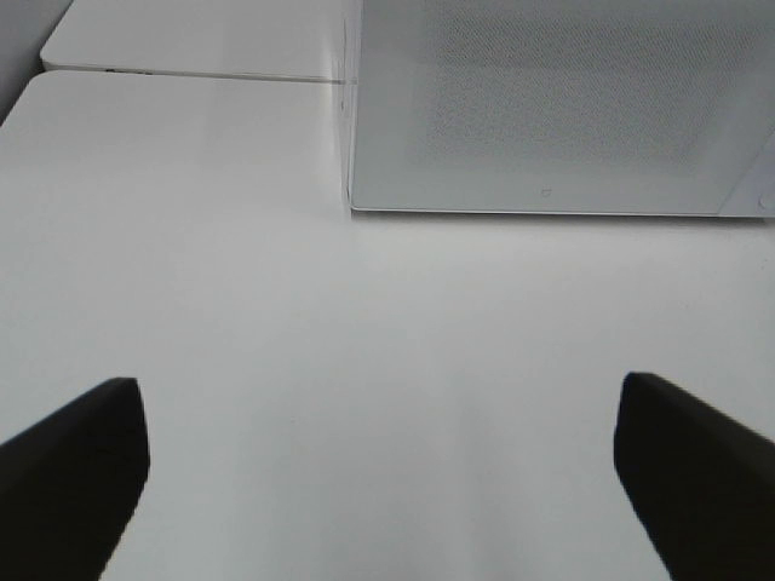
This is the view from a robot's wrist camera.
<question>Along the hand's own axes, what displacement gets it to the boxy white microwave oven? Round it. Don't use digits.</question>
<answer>Right: eight centimetres; up: two centimetres; forward: thirty-five centimetres.</answer>
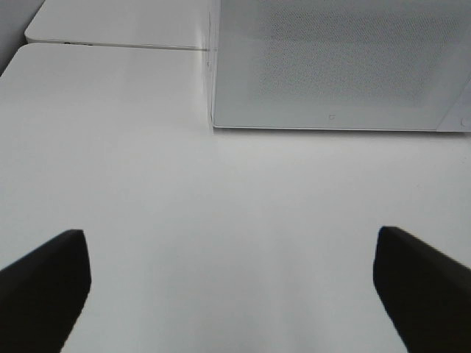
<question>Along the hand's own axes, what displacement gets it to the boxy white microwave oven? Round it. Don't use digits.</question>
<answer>Right: eight centimetres; up: two centimetres; forward: thirty-five centimetres.</answer>
